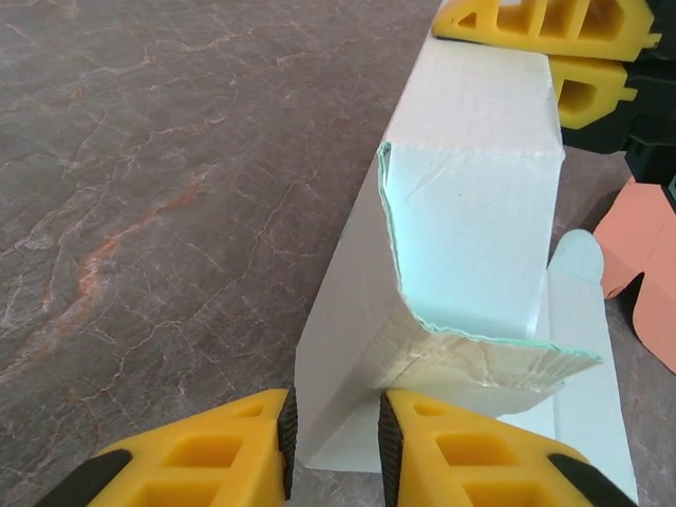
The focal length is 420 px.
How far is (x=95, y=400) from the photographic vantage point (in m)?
0.154

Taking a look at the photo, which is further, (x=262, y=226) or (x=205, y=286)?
(x=262, y=226)

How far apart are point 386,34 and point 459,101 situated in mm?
347

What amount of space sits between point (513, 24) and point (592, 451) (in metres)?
0.206

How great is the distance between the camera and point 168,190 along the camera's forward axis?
0.709ft

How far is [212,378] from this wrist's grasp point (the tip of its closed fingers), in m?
0.095

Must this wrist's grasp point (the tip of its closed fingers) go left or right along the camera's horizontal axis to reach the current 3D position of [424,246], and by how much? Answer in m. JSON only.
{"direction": "right", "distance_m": 0.019}

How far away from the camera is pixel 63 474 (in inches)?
5.47

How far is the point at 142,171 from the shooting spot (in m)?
0.217

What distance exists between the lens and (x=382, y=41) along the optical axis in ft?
1.289

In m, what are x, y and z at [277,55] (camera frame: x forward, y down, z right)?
(0.319, -0.154, -0.043)

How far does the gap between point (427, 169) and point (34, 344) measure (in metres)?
0.159

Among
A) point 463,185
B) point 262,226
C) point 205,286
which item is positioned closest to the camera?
point 463,185

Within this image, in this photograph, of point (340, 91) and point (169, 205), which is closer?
point (169, 205)

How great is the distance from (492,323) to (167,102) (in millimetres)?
237

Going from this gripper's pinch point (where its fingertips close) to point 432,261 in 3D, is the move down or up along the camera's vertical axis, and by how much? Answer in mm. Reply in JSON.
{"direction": "up", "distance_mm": 33}

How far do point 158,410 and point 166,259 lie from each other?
0.226 ft

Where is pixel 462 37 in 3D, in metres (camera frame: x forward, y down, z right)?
(0.137, -0.072, 0.043)

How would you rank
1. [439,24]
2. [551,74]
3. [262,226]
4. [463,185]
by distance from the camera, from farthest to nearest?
[262,226] > [439,24] > [551,74] > [463,185]

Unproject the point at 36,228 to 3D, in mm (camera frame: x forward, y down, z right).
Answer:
(182, -11, -131)

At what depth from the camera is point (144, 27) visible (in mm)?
283

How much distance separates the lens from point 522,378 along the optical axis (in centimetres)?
8.5

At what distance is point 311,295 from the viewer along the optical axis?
21.1 cm

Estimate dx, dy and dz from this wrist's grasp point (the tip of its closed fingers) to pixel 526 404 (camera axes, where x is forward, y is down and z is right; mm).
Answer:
(1, 0, 43)

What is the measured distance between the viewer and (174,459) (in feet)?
0.216

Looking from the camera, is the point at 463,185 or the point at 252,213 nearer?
the point at 463,185

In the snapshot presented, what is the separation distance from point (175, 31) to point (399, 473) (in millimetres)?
321
